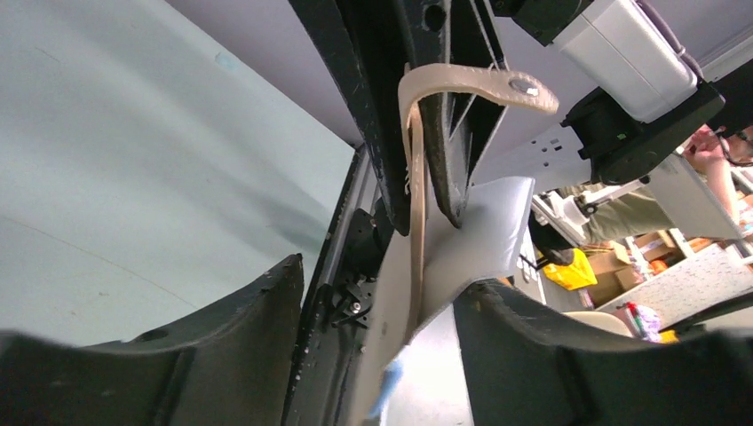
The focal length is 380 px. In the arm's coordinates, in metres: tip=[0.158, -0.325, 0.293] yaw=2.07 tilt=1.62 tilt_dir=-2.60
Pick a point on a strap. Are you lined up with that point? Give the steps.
Strap: at (471, 80)
Spot straight below the gripper: below the image
Gap right in the image ≈ -0.010 m
Gap up in the image ≈ 0.034 m
Image right, in the arm's axes = (cos(yaw), sin(yaw)) = (cos(2.07), sin(2.07)) = (-0.479, 0.878)
Image up, in the arm's axes = (-sin(yaw), cos(yaw)) = (-0.878, -0.479)
Move = gap right × image right + gap up × image up = -0.010 × (-0.479, 0.878) + 0.034 × (-0.878, -0.479) = (-0.025, -0.025) m
New position = tip + move = (0.158, -0.325) + (-0.025, -0.025) = (0.133, -0.350) m
Distance to move = √((-0.025)² + (-0.025)²) = 0.035 m
Lined up (within 0.02 m)? 0.035 ≥ 0.02, so no
